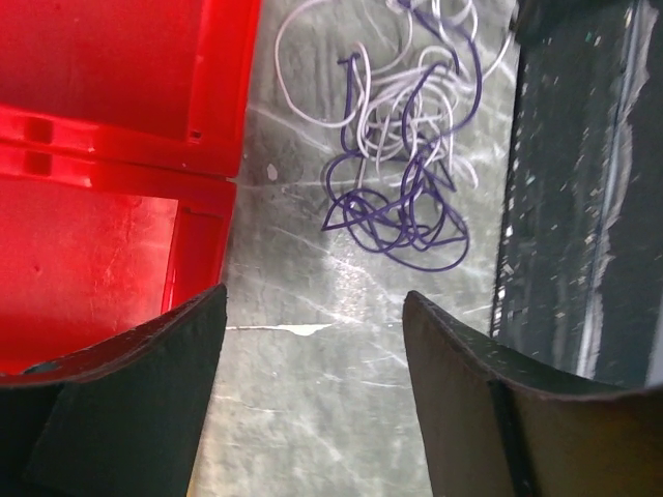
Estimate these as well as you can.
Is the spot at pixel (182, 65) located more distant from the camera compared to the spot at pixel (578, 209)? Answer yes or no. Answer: No
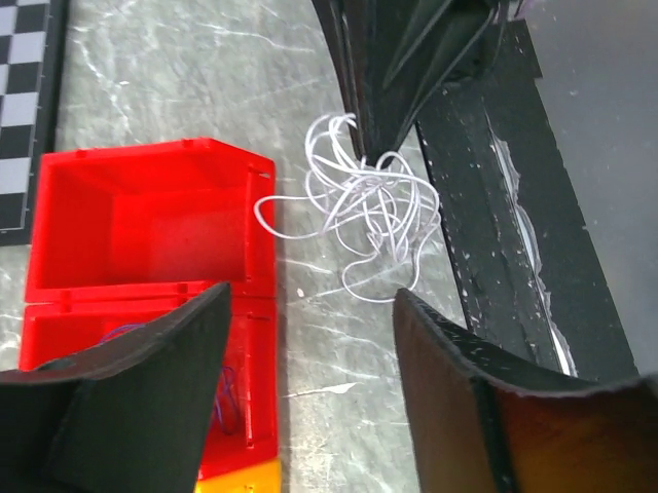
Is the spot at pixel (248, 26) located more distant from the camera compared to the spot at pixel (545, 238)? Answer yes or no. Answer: Yes
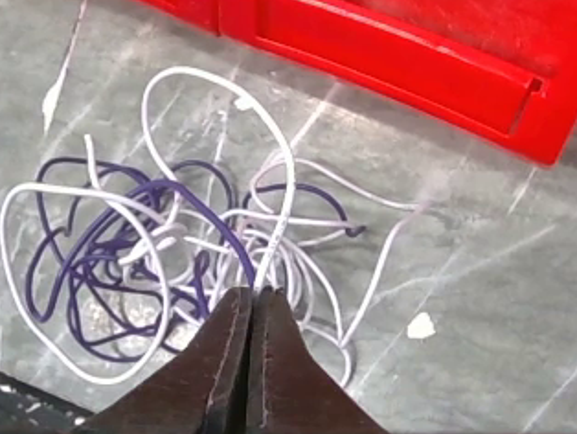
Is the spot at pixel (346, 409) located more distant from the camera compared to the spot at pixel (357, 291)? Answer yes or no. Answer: No
